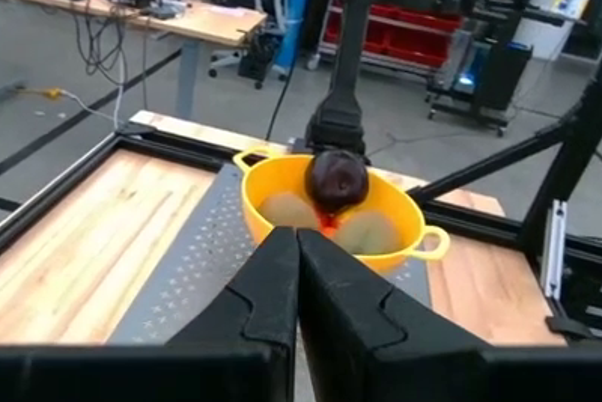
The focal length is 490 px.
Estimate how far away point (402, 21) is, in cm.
447.6
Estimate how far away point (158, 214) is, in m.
0.723
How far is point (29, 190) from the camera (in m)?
2.175
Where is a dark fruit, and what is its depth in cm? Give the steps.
Pixel: (336, 173)
Edge pixels: (337, 151), (337, 214)
Apparent size = 214 − 151 = 63 px
Actual size ≈ 5.6 cm
Depth = focal length × actual size / apparent size = 490 × 5.6 / 63 = 43.6 cm
